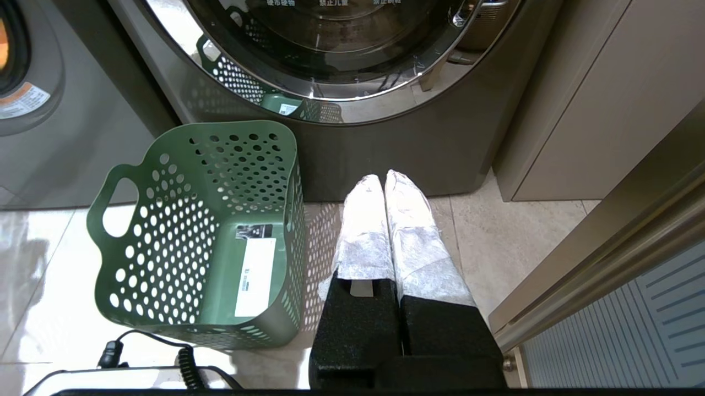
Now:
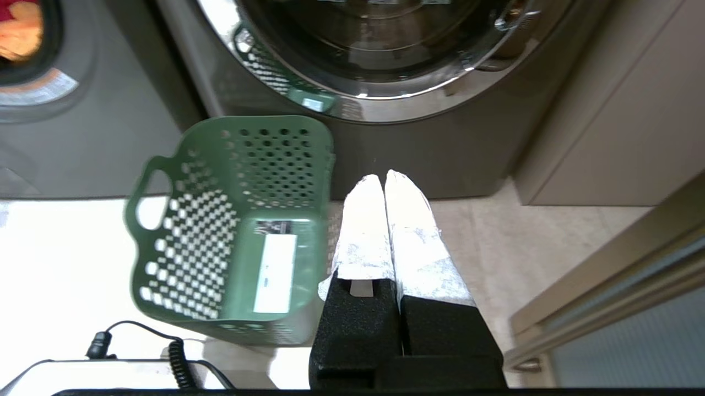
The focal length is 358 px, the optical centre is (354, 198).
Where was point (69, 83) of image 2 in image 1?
[43, 96]
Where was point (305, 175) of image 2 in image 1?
[280, 179]
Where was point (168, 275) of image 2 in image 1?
[141, 281]
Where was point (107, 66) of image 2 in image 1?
[76, 79]
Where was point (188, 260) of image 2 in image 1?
[162, 267]
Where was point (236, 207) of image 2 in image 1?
[214, 212]
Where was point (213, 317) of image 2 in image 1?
[191, 322]
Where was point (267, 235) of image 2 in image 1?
[248, 240]
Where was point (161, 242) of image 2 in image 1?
[131, 249]
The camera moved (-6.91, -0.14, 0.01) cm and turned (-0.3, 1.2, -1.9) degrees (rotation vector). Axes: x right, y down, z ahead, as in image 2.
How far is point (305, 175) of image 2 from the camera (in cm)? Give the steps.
In image 1: (280, 179)
Lens distortion: small
Without the rotation = (280, 179) rotated by (0.3, -1.2, 1.9) degrees = (273, 174)
Parallax in x = 273 - 305 = -32 px
Pixels from centre = 273 - 354 = -81 px
Depth = (focal length · move right - pixels from centre · move ahead) / parallax = (358 · (-6.91) - (-81) · 0.01) / (-32) = (-2473.78 - (-0.81)) / (-32) = -2472.97 / (-32) = 77.3 cm
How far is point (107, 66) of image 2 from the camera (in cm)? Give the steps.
In image 1: (76, 79)
Lens distortion: small
Without the rotation = (76, 79) rotated by (0.3, -1.2, 1.9) degrees = (67, 65)
Parallax in x = 67 - 107 = -40 px
Pixels from centre = 67 - 354 = -287 px
Depth = (focal length · move right - pixels from centre · move ahead) / parallax = (358 · (-6.91) - (-287) · 0.01) / (-40) = (-2473.78 - (-2.87)) / (-40) = -2470.91 / (-40) = 61.8 cm
